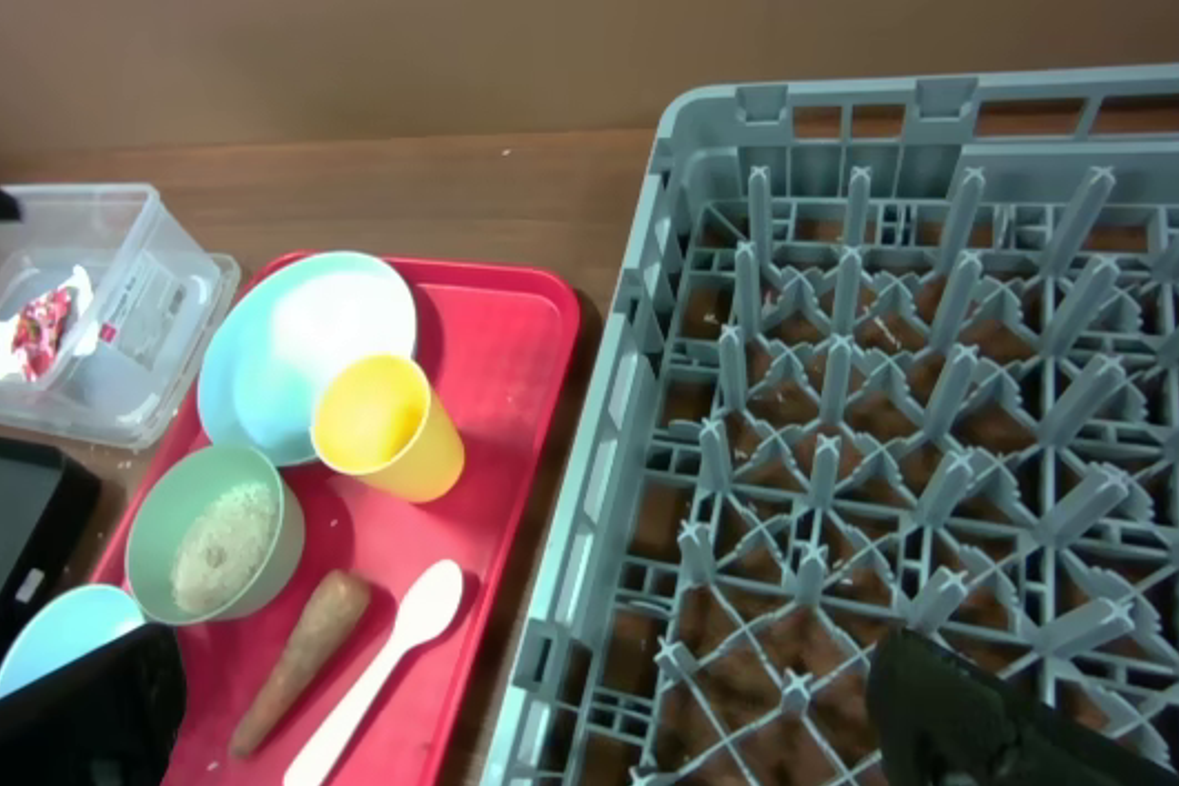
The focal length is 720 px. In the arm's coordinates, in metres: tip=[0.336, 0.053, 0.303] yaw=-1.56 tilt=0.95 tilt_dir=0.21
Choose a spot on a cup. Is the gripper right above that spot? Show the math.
Cup: at (411, 454)
Spot straight below the gripper: (693, 755)
Error right in the picture ≈ -0.134 m
Error up in the picture ≈ 0.149 m
Picture right, in the arm's axes = (cos(yaw), sin(yaw)) = (cos(-1.56), sin(-1.56)) = (0.011, -1.000)
Picture up, in the arm's axes = (-sin(yaw), cos(yaw)) = (1.000, 0.011)
Move = error right · picture right + error up · picture up = -0.134 · (0.011, -1.000) + 0.149 · (1.000, 0.011) = (0.148, 0.136) m
Goal = tip + move = (0.336, 0.053) + (0.148, 0.136) = (0.484, 0.189) m
Length of the move = √(0.148² + 0.136²) = 0.201 m
Lined up (within 0.02 m)? 0.201 ≥ 0.02, so no
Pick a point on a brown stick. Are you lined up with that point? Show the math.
Brown stick: at (338, 602)
Spot straight below the gripper: (693, 755)
Error right in the picture ≈ -0.195 m
Error up in the picture ≈ 0.081 m
Picture right, in the arm's axes = (cos(yaw), sin(yaw)) = (cos(-1.56), sin(-1.56)) = (0.011, -1.000)
Picture up, in the arm's axes = (-sin(yaw), cos(yaw)) = (1.000, 0.011)
Move = error right · picture right + error up · picture up = -0.195 · (0.011, -1.000) + 0.081 · (1.000, 0.011) = (0.079, 0.196) m
Goal = tip + move = (0.336, 0.053) + (0.079, 0.196) = (0.415, 0.249) m
Length of the move = √(0.079² + 0.196²) = 0.211 m
Lined up (within 0.02 m)? 0.211 ≥ 0.02, so no
